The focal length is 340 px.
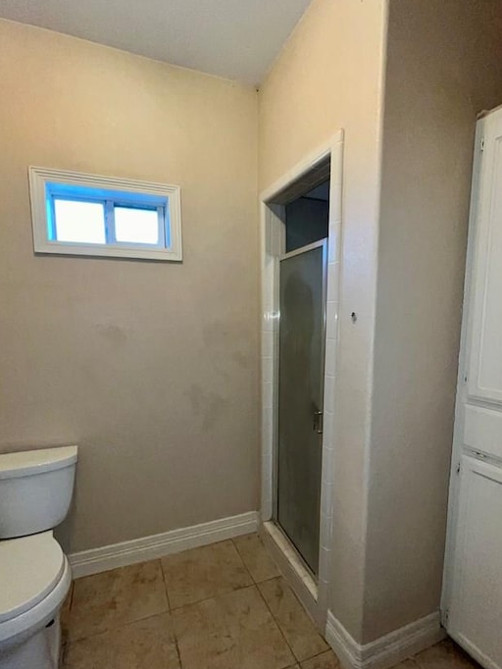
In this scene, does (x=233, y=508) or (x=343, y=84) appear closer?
(x=343, y=84)

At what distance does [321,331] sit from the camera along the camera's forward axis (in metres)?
1.53

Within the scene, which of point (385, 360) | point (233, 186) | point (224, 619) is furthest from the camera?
point (233, 186)

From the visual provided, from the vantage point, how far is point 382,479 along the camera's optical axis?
1199 millimetres

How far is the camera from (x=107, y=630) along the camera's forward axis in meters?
1.40

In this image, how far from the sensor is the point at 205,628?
1415mm

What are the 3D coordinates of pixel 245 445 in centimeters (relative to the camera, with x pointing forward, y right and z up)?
(205, -3, -70)

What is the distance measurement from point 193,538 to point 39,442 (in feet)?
3.36

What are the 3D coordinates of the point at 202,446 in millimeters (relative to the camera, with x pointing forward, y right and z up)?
(1947, -285, -667)

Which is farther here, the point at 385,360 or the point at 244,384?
the point at 244,384

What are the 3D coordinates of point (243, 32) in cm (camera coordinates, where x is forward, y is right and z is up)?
(161, -3, 134)

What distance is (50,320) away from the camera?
5.34ft

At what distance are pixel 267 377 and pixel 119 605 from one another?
4.41ft

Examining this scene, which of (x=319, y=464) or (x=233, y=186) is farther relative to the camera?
(x=233, y=186)

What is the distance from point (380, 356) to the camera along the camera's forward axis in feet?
3.81

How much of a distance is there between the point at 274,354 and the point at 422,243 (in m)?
1.00

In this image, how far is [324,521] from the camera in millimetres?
1389

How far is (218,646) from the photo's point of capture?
133 cm

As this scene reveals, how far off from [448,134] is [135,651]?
7.56 ft

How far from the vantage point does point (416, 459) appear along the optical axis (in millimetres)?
1258

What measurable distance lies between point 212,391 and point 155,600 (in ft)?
3.49

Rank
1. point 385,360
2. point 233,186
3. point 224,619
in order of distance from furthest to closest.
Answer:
point 233,186 > point 224,619 > point 385,360

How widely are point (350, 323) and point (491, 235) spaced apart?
551 mm
